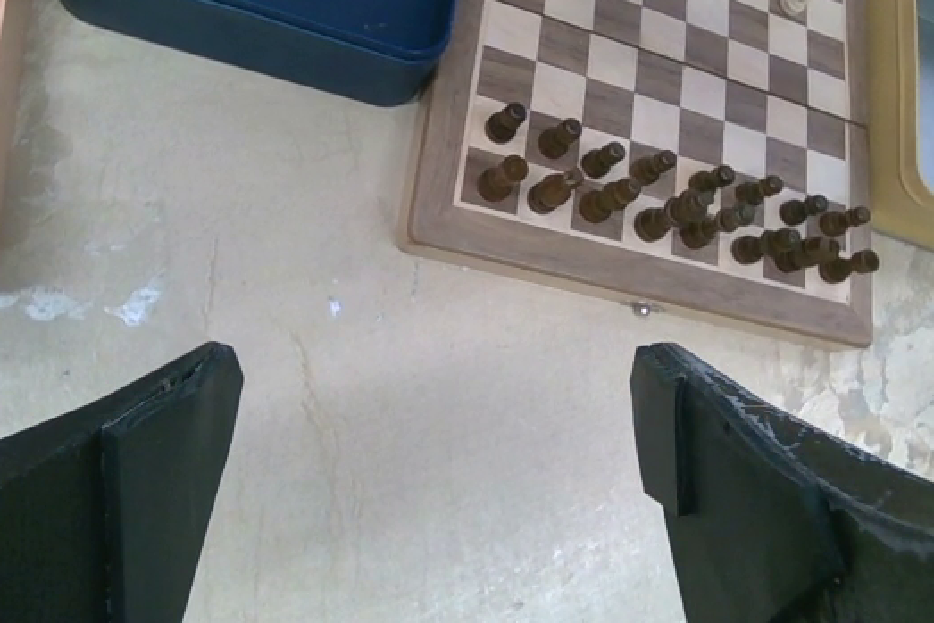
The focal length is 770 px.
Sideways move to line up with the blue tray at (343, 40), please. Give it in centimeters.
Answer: Measured left/right from the fingertips, the blue tray at (343, 40) sits 5.7 cm left.
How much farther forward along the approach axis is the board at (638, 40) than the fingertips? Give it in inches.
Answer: Only counting the approach direction, the board at (638, 40) is forward of the fingertip plane by 11.9 in.
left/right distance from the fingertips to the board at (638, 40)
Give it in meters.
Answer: The side offset from the fingertips to the board at (638, 40) works out to 0.098 m right.
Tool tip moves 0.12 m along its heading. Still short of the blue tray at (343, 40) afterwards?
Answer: Yes.
